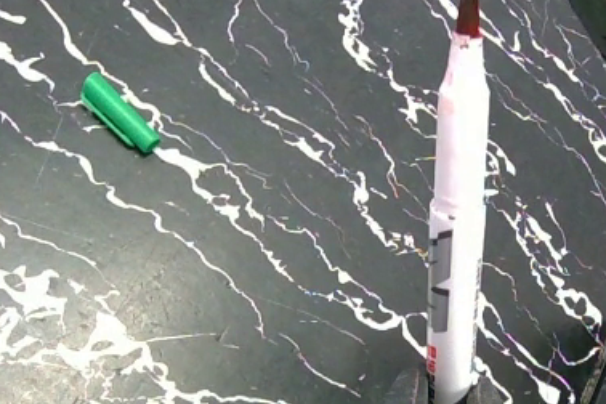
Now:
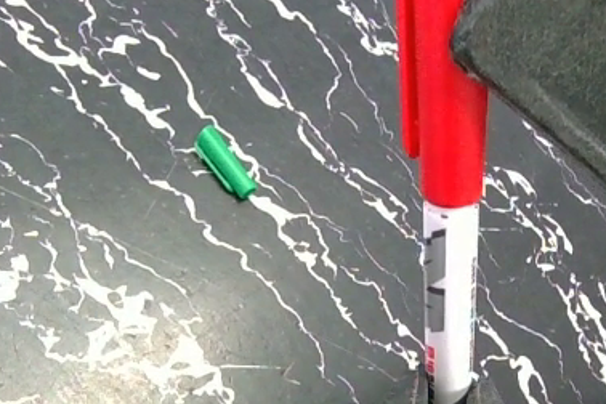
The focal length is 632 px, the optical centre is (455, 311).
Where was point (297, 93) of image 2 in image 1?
[193, 26]
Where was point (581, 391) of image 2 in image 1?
[537, 318]
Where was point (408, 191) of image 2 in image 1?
[332, 126]
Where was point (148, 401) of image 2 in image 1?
[71, 389]
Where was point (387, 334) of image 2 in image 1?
[327, 283]
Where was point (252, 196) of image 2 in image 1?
[157, 149]
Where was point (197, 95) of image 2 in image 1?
[75, 38]
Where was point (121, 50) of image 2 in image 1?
out of view
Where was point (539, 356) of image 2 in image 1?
[491, 287]
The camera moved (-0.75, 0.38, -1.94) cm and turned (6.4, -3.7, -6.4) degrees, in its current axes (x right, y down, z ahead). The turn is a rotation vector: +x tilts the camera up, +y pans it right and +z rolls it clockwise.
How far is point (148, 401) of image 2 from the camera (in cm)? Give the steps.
Match in image 1: (71, 389)
Lens distortion: small
Without the rotation = (71, 389) rotated by (-6.4, 3.7, 6.4) degrees = (109, 417)
Disparity in x = 109 - 148 = -39 px
Pixels from centre = 109 - 455 = -346 px
Depth = (focal length × move right - pixels from centre × move ahead) / disparity = (632 × (-0.75) - (-346) × (-1.94)) / (-39) = (-474 - 671.24) / (-39) = -1145.24 / (-39) = 29.4 cm
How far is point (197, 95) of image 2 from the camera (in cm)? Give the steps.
Match in image 1: (75, 38)
Lens distortion: too large to triangulate
Depth by eye ≈ 35.4 cm
